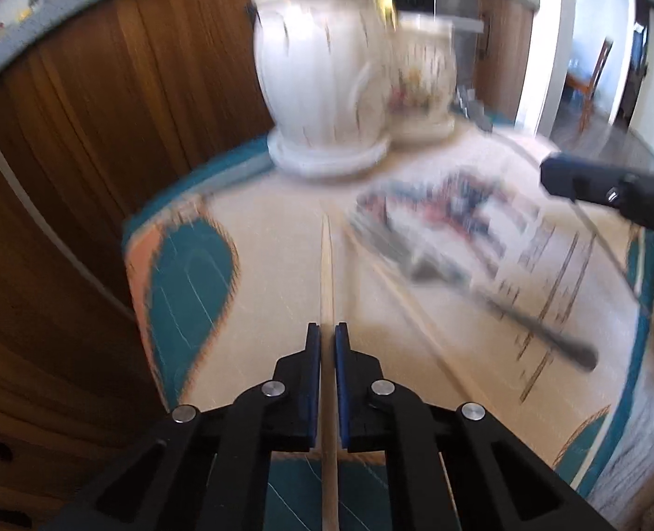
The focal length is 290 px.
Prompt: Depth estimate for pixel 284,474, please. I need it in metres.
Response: ~0.101 metres

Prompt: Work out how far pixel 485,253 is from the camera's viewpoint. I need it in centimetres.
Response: ~16.7 centimetres

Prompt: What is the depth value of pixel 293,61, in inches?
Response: ~5.3 inches

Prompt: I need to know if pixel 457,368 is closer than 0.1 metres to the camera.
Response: No

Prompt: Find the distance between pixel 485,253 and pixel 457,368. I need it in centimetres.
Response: ~8.1 centimetres

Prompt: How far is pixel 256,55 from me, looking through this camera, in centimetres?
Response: ~14.7 centimetres

